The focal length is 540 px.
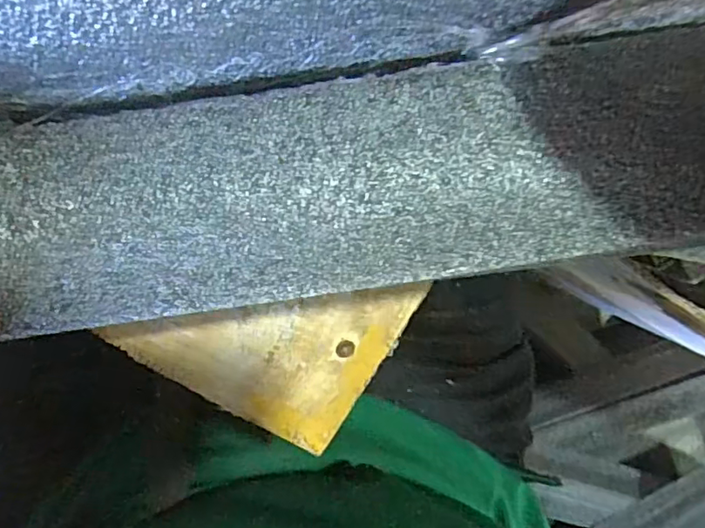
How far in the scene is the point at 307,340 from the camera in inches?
9.04

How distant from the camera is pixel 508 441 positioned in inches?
16.69

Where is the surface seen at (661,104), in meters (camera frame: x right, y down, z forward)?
(0.096, -0.052, 0.181)

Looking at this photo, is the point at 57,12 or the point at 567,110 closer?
the point at 57,12

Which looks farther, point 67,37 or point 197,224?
point 197,224

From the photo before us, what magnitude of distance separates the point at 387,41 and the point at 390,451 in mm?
258

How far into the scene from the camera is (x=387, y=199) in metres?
0.173

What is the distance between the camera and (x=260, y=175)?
170 mm

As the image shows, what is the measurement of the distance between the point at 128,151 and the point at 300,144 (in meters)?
0.055

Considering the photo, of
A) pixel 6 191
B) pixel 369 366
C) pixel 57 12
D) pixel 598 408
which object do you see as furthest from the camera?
pixel 598 408

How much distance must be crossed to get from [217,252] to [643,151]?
136 mm

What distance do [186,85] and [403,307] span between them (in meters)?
0.126

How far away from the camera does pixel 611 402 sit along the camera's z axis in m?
0.876

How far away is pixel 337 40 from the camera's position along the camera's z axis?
0.160 m

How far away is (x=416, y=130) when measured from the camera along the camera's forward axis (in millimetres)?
175

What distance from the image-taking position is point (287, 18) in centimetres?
14.7

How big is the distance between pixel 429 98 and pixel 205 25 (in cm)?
7.4

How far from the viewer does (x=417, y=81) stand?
17.5 centimetres

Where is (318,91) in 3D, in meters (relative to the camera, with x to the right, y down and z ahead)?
(-0.011, -0.056, 0.170)

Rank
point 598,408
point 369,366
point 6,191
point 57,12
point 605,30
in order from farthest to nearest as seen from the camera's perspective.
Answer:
point 598,408
point 369,366
point 605,30
point 6,191
point 57,12

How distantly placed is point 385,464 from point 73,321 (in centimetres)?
22.8

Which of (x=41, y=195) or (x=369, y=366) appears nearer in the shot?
(x=41, y=195)

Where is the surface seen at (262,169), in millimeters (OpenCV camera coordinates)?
(-29, -30, 170)
